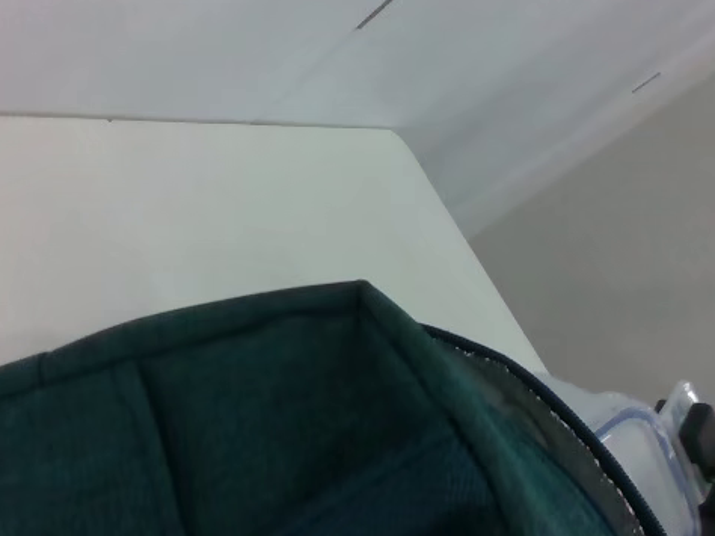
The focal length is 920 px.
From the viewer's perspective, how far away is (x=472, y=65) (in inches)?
31.76

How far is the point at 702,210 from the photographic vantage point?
1.552m

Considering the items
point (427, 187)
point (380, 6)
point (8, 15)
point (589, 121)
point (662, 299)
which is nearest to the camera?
point (8, 15)

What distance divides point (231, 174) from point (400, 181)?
234mm

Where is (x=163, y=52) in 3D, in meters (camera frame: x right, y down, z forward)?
(-0.106, -0.118, 0.507)

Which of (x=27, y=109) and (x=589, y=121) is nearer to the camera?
(x=27, y=109)

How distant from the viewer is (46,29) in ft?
1.418

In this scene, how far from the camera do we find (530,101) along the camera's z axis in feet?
3.386

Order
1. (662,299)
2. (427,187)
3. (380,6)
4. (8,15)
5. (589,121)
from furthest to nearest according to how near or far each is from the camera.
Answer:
(662,299) → (589,121) → (427,187) → (380,6) → (8,15)

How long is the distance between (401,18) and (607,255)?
108.7 centimetres

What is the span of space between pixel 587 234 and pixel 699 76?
32.1 cm

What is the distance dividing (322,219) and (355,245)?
3.5 cm

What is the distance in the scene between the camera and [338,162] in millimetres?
742

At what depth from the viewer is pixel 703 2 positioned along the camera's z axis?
1.023 m

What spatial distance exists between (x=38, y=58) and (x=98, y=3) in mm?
42

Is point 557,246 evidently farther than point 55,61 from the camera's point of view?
Yes

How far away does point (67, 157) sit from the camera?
0.497 metres

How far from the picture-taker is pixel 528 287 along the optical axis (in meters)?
1.704

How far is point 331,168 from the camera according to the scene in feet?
2.382

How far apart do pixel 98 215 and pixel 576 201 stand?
1.258 meters

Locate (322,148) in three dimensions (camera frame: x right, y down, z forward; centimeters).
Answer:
(-2.8, -9.5, 73.2)

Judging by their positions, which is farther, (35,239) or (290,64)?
(290,64)

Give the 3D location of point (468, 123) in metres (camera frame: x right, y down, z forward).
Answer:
(0.116, -0.152, 0.977)
